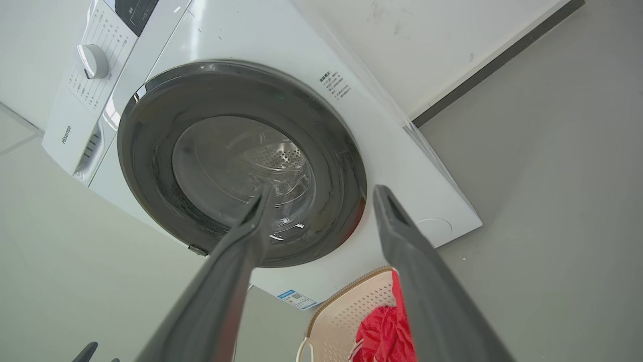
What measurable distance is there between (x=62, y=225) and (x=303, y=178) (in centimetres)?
123.7

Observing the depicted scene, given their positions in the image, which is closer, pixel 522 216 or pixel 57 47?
pixel 522 216

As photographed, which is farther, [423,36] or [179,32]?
[423,36]

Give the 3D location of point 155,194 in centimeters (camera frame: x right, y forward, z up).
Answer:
(-34.8, 52.5, -3.3)

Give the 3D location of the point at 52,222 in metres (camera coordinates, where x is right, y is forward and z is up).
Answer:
(-1.167, 1.034, -0.191)

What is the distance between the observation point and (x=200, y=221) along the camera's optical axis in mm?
592

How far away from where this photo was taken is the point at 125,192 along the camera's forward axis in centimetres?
56.1

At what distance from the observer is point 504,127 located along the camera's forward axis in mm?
727

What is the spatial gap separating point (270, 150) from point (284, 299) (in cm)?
51.7

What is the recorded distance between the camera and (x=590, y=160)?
0.503 m

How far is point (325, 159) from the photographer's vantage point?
44.5 cm

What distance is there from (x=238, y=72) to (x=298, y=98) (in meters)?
0.092

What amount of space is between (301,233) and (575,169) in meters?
0.623

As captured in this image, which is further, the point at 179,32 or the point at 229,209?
the point at 229,209

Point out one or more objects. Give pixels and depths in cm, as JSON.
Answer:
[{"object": "white dial", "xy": [94, 62], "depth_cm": 39.3}]

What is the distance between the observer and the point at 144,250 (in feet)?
4.025

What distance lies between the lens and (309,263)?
2.190ft

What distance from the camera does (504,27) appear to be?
2.701 ft
